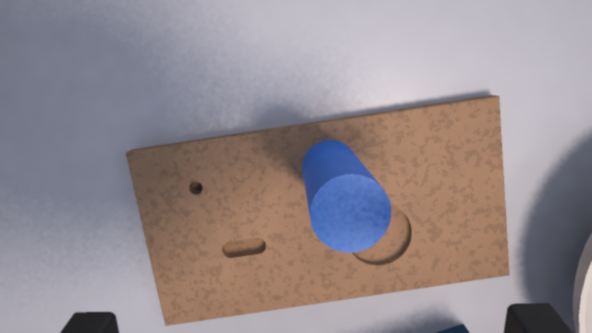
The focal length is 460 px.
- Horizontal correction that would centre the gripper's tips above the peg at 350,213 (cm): 2
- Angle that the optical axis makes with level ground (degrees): 78
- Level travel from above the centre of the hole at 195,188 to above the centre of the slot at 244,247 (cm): 3
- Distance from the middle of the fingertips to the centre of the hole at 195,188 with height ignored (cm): 5
